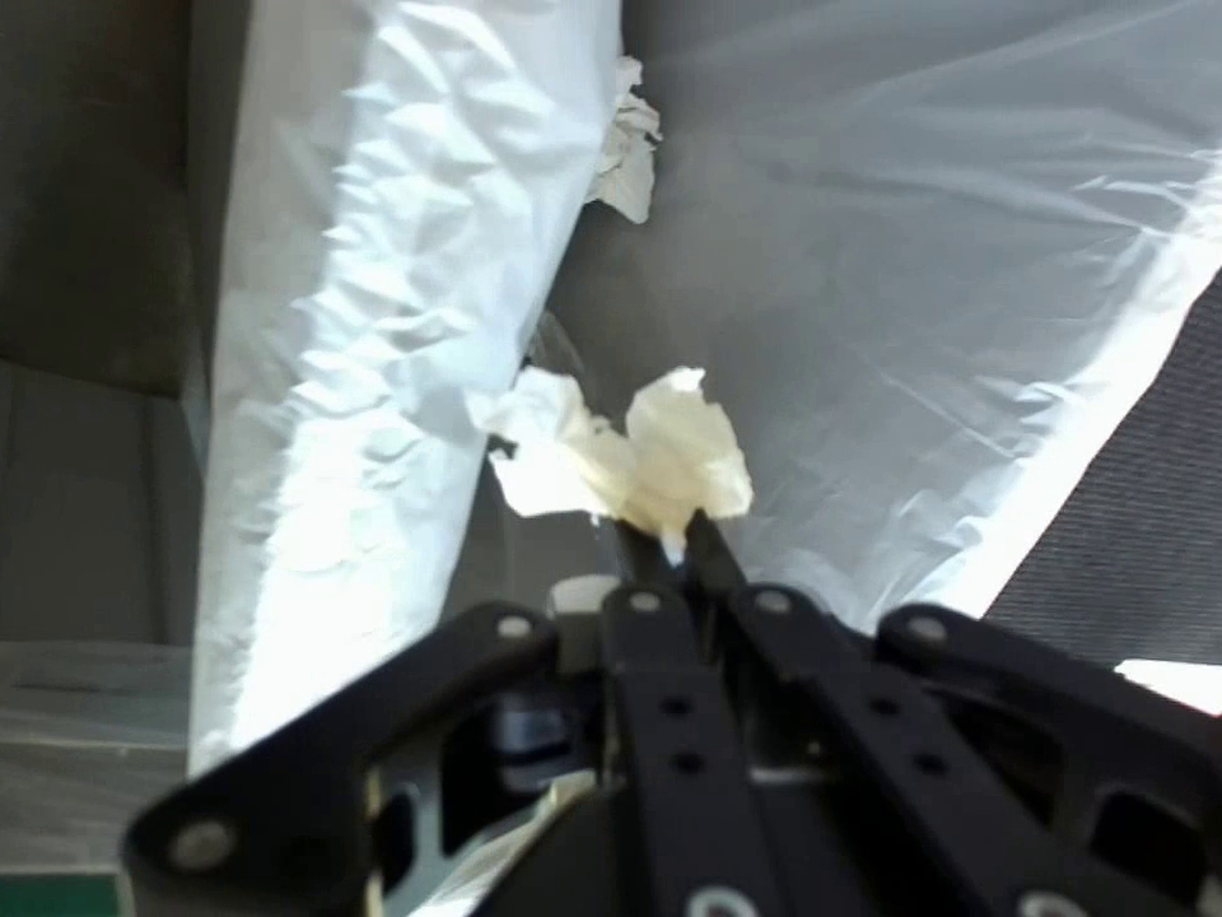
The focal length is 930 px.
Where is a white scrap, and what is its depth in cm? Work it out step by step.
Pixel: (623, 182)
Opposite edges: (617, 211), (642, 65)
Apparent size = sqrt((642 - 617)^2 + (211 - 65)^2) = 148 px
Actual size: about 8.9 cm
Depth = focal length * actual size / apparent size = 930 * 8.9 / 148 = 55.9 cm
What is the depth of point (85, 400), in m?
0.97
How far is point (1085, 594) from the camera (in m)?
2.23
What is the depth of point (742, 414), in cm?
44.1
